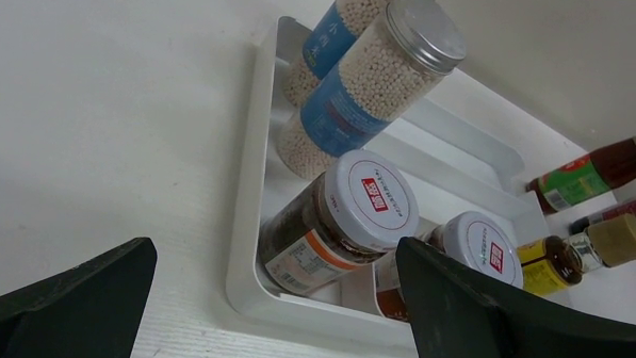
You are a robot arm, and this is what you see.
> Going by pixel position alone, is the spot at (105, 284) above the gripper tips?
Nope.
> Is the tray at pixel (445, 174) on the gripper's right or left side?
right
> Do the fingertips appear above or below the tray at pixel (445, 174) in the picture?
Below.
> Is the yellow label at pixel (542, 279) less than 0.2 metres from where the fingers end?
Nope.
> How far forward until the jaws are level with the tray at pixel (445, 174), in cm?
21.4
